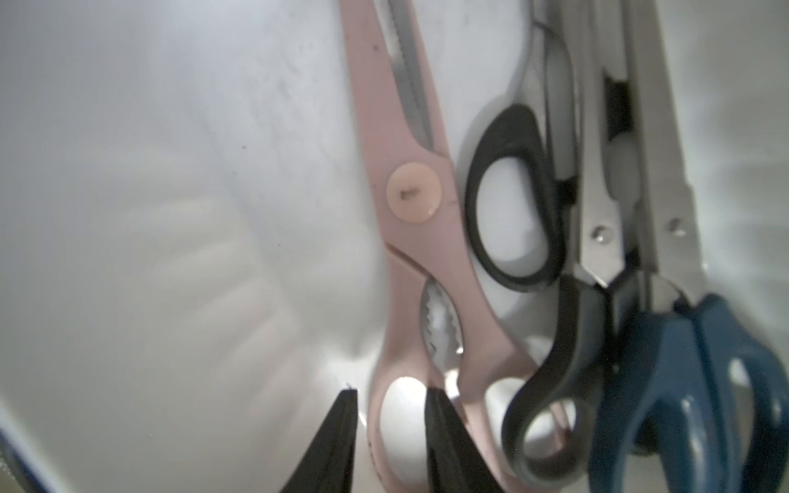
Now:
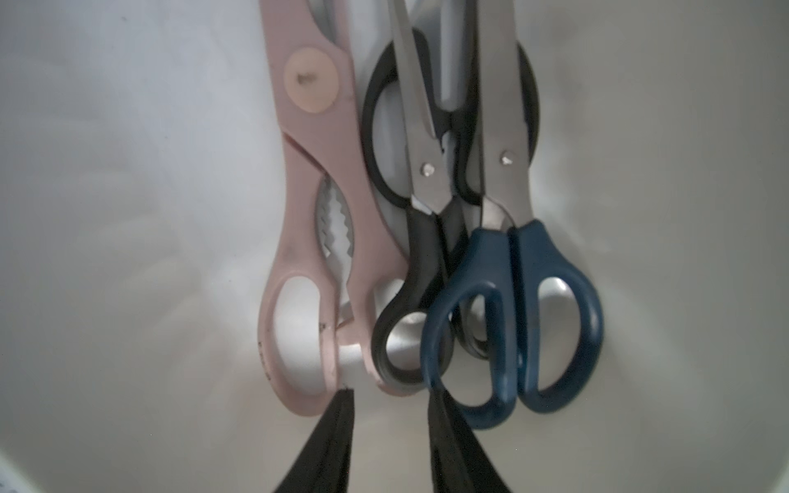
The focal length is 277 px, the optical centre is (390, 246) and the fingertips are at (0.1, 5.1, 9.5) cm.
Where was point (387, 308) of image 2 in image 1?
[523, 398]
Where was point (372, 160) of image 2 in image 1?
[479, 246]
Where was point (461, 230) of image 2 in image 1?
[631, 307]
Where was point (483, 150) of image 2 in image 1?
[650, 219]
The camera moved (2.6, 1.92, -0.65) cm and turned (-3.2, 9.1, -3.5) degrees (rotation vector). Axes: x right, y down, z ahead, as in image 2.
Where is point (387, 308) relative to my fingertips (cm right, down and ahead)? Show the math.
Same point in image 1: (523, 398)
Lens distortion: small
Corrected for the turn = (523, 398) rotated by (3.2, -9.1, 3.5) degrees = (461, 376)
Parallax in x = 461 - 387 = 74 px
Pixels from centre = 461 - 390 = 71 px
Depth = (focal length * move right - pixels from centre * move ahead) / parallax = (277 * 2.6 - 71 * (-0.65)) / 74 = (720.2 - (-46.15)) / 74 = 766.35 / 74 = 10.4 cm
Right of the camera = (x - centre x) * depth / focal length = (387 - 390) * 10.4 / 277 = -0.1 cm
Down from the camera = (y - centre y) * depth / focal length = (308 - 246) * 10.4 / 277 = 2.3 cm
From the fingertips = (right, down, depth) - fingertips = (-0.1, 2.3, 10.4) - (0.1, 5.1, 9.5) = (-0.2, -2.8, 0.9) cm
Between the fingers? no
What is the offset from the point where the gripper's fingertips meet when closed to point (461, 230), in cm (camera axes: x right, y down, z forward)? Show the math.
Same point in image 1: (631, 307)
Lens distortion: small
Corrected for the turn = (631, 307) rotated by (3.2, -9.1, 3.5) degrees = (557, 297)
Parallax in x = 557 - 461 = 96 px
Pixels from centre = 557 - 390 = 167 px
Depth = (focal length * move right - pixels from centre * move ahead) / parallax = (277 * 2.6 - 167 * (-0.65)) / 96 = (720.2 - (-108.55)) / 96 = 828.75 / 96 = 8.6 cm
Right of the camera = (x - centre x) * depth / focal length = (461 - 390) * 8.6 / 277 = 2.2 cm
Down from the camera = (y - centre y) * depth / focal length = (230 - 246) * 8.6 / 277 = -0.5 cm
From the fingertips = (right, down, depth) - fingertips = (2.2, -0.5, 8.6) - (0.1, 5.1, 9.5) = (2.1, -5.6, -0.9) cm
Between the fingers? no
